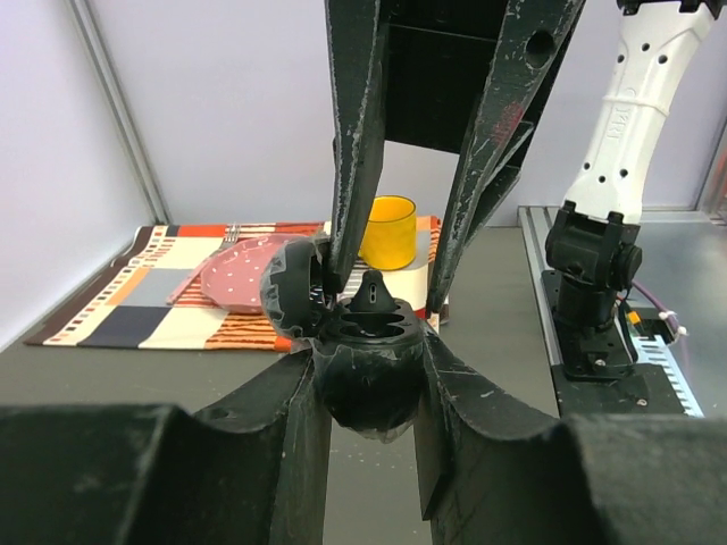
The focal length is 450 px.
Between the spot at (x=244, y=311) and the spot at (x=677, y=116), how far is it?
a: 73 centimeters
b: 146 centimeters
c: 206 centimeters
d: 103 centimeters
a
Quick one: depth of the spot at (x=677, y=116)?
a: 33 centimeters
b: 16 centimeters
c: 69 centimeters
c
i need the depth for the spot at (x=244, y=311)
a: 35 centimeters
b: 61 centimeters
b
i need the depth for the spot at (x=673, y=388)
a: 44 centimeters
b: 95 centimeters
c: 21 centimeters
a
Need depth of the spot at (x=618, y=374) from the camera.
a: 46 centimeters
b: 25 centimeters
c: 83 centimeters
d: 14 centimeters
a
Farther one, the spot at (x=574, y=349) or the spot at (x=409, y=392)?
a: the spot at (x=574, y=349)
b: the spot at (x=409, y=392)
a
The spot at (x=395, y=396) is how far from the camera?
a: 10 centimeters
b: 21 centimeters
a
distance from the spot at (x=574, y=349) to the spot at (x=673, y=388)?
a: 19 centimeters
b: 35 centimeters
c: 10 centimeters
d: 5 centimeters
c
